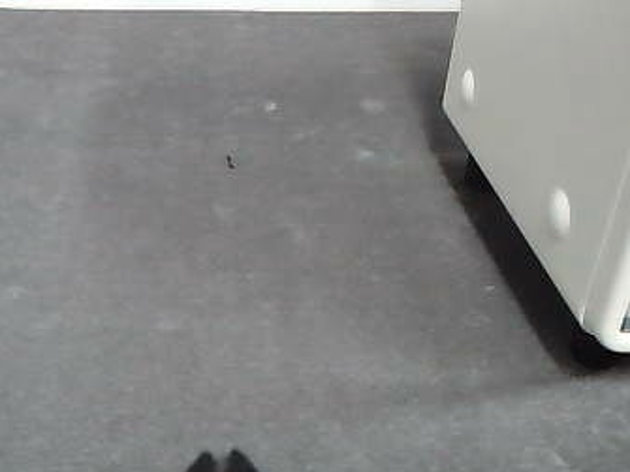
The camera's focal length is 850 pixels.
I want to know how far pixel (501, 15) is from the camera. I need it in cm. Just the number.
39.4
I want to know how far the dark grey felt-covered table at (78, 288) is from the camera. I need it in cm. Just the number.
36.1
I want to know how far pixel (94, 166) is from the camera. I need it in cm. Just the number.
46.0
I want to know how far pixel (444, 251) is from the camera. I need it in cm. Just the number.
41.0
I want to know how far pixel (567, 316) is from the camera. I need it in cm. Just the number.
37.1
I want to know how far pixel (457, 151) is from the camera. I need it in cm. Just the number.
50.7
